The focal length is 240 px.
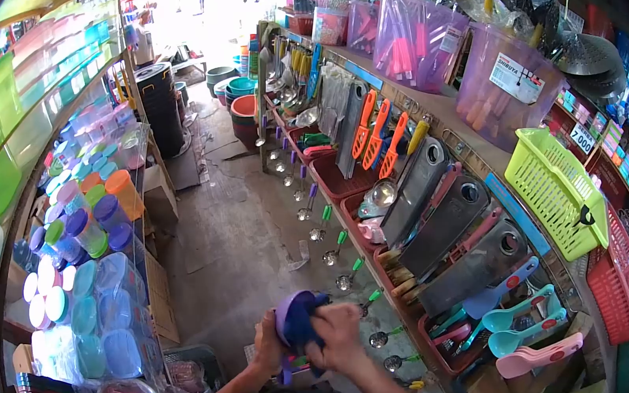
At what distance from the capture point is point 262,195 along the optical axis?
1866 mm

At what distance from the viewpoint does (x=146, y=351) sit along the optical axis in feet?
1.43

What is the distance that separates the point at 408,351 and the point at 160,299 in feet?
4.90

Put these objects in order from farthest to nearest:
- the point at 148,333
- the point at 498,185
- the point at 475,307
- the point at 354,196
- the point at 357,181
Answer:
the point at 357,181
the point at 354,196
the point at 148,333
the point at 475,307
the point at 498,185

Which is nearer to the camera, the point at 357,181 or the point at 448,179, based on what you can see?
the point at 448,179

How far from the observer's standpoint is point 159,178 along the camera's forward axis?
4.588 ft

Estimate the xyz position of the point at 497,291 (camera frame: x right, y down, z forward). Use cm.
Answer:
(35.4, 17.5, 34.4)

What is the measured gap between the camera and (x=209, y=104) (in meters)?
2.66

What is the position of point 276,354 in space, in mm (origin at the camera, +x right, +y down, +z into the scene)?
(-58, 238, 311)

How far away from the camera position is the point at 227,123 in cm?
241.0

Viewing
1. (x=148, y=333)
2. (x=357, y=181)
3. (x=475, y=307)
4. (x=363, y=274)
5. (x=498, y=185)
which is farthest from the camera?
(x=363, y=274)

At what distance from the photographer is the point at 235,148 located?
2.10 metres

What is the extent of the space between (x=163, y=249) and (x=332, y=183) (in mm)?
1226

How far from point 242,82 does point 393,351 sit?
271.7cm

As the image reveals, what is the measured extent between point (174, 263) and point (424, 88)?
63.45 inches

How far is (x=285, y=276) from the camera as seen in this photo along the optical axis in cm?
142.4

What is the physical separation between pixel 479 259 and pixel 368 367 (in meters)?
0.29

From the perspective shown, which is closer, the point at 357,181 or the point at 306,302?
the point at 306,302

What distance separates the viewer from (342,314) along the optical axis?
340 millimetres

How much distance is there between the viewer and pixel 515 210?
30.1 cm

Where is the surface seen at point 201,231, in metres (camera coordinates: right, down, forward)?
(-0.797, 0.239, 1.574)

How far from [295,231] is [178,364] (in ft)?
3.75

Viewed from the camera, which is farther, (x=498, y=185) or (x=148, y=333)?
(x=148, y=333)
